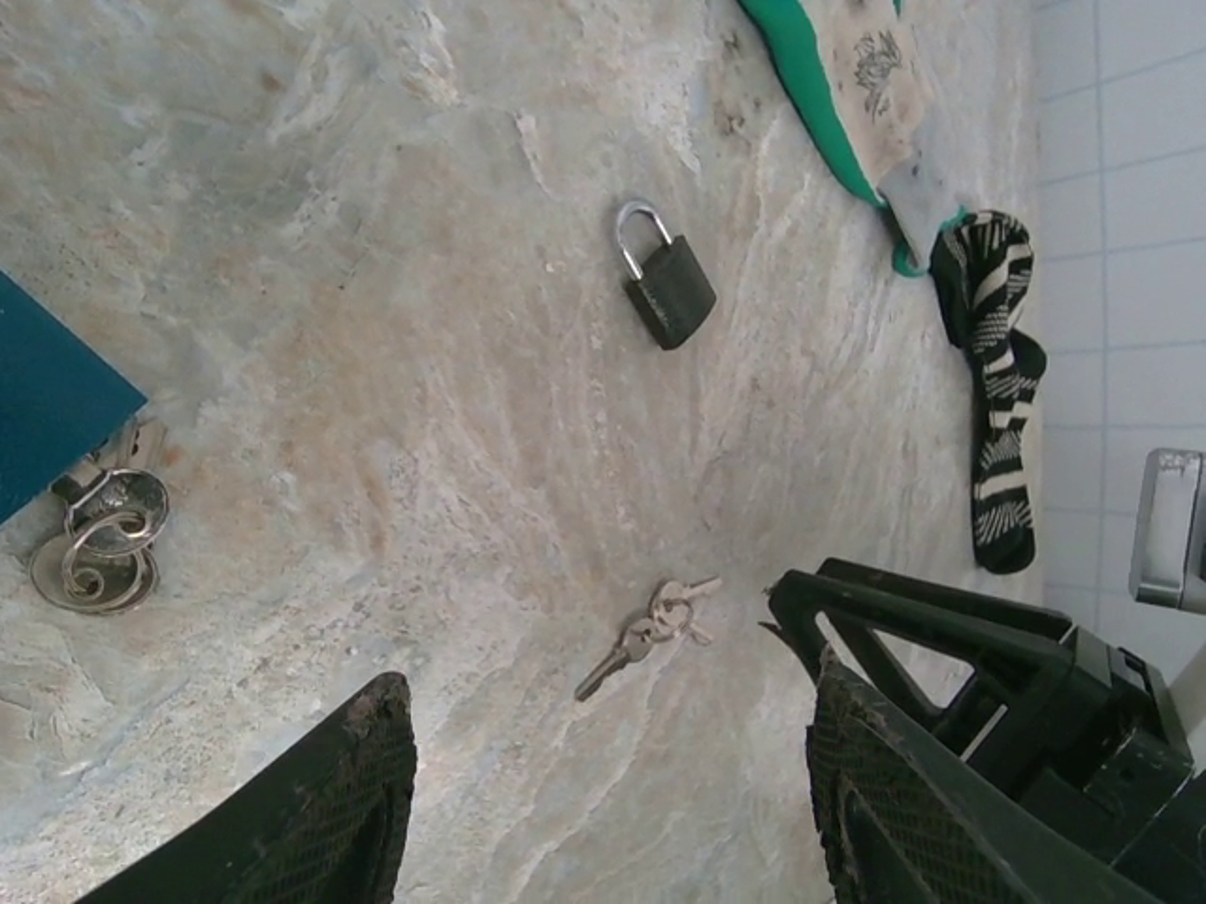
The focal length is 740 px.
In image coordinates where y increases downward, which object has the bigger y value: the dark padlock or the small silver key @ 637,639? Answer in JSON.
=> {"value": "the small silver key"}
Is it untrue that the striped sock @ 982,264 is not right of the dark padlock? Answer in JSON.
=> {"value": "yes"}
Is `depth(the dark padlock) - depth(the striped sock @ 982,264)` negative or positive? Answer in JSON.
=> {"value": "negative"}
Sweeping a sheet leftward across the whole view, which ends up covered last: the dark padlock or the striped sock @ 982,264? Answer in JSON.
=> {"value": "the dark padlock"}
Is it false that the dark padlock is closer to the camera than the striped sock @ 982,264? Answer in JSON.
=> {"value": "no"}
